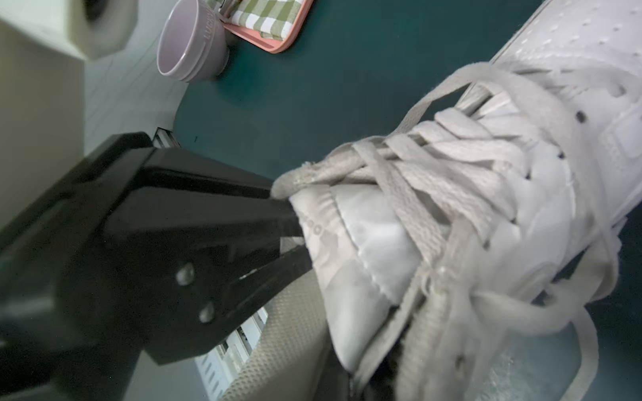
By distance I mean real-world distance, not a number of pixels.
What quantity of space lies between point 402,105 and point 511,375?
19.2 centimetres

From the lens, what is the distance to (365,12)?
263mm

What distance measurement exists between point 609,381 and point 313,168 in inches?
7.20

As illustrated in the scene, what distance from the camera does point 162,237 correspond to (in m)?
0.08

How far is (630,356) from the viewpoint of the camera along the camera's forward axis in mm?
124

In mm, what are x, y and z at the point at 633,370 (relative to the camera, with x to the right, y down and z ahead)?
(157, 80, 122)

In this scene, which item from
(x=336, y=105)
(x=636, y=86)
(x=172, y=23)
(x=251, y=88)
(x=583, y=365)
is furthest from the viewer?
(x=172, y=23)

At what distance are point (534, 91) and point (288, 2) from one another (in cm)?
32.7

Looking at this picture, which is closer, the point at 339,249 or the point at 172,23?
the point at 339,249

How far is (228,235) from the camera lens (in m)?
0.09

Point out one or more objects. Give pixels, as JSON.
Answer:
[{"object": "pale meshed strip", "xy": [275, 339]}]

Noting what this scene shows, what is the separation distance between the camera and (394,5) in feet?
0.79

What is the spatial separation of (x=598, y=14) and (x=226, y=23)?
456 millimetres

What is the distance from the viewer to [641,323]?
0.12m

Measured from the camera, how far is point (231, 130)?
1.263ft

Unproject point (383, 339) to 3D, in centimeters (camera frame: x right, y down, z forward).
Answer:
(1.7, 3.4, 7.1)

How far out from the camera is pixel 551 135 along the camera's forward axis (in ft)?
0.27

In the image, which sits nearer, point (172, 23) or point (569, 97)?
point (569, 97)
